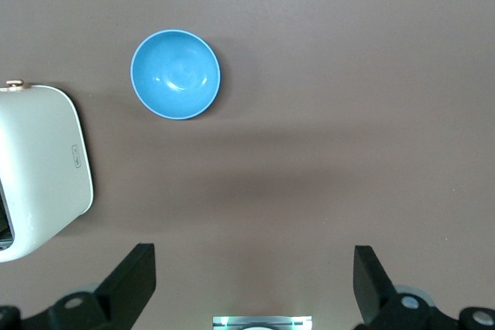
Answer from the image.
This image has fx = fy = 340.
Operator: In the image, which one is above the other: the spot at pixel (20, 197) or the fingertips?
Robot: the spot at pixel (20, 197)
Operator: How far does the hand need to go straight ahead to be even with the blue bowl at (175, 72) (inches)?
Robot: 15.5 in
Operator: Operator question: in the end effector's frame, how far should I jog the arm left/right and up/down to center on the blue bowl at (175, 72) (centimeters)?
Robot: left: 15.7 cm, up: 11.3 cm
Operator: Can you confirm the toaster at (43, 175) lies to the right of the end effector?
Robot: nope
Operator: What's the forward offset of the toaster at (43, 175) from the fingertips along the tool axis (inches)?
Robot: 11.7 in
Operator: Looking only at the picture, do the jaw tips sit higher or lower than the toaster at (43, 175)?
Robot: lower
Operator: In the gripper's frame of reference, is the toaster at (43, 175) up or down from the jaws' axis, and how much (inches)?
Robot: down: 1.3 in
